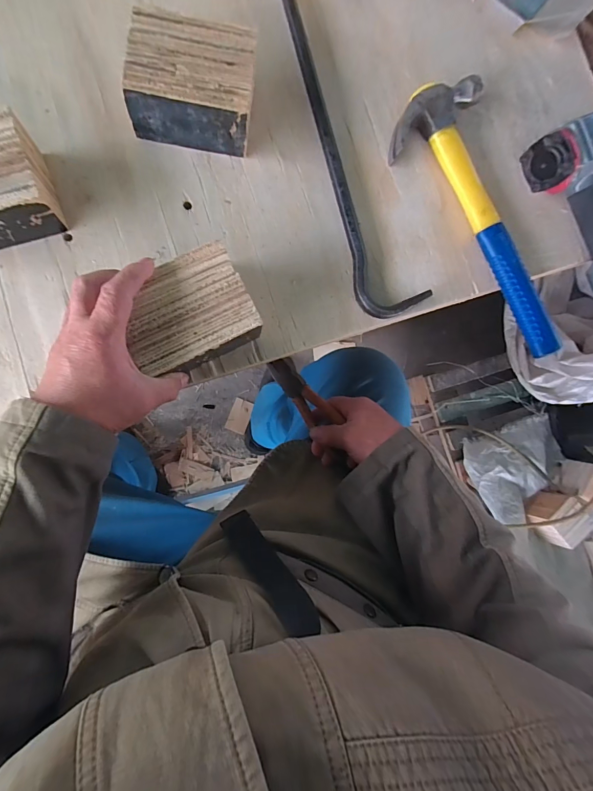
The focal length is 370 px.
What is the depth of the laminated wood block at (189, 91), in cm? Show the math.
Edge pixels: (194, 18), (177, 146)
Real size across the line of sight: about 13.5 cm
Size in the image = sqrt((194 - 177)^2 + (146 - 18)^2) = 129 px
Distance = focal length * real size / size in the image = 370 * 13.5 / 129 = 38.7 cm
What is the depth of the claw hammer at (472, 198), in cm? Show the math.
Edge pixels: (457, 81), (539, 358)
Real size across the line of sight: about 33.0 cm
Size in the image = sqrt((539 - 457)^2 + (358 - 81)^2) = 289 px
Distance = focal length * real size / size in the image = 370 * 33.0 / 289 = 42.2 cm
